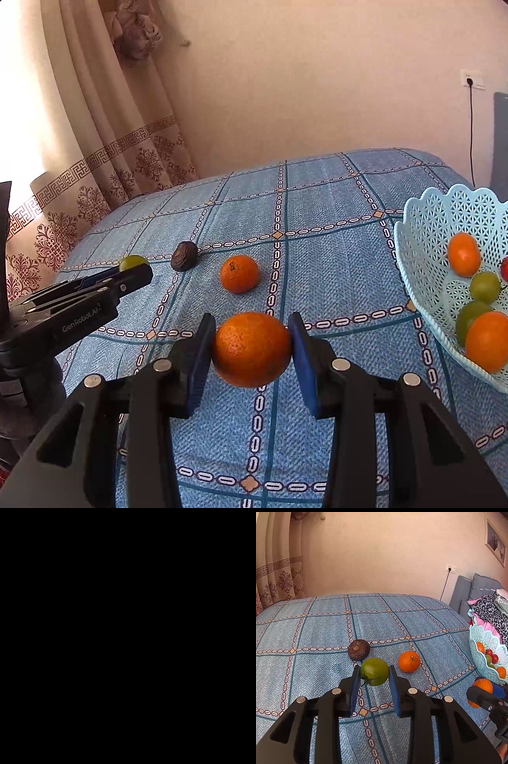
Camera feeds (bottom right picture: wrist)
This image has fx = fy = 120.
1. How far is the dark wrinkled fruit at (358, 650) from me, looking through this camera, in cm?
20.3cm
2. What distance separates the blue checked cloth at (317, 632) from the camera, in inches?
9.5in
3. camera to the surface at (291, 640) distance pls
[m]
0.207m
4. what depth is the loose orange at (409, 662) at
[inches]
7.5in
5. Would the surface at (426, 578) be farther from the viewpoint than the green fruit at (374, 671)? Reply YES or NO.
YES
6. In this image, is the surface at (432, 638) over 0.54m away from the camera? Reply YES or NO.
NO
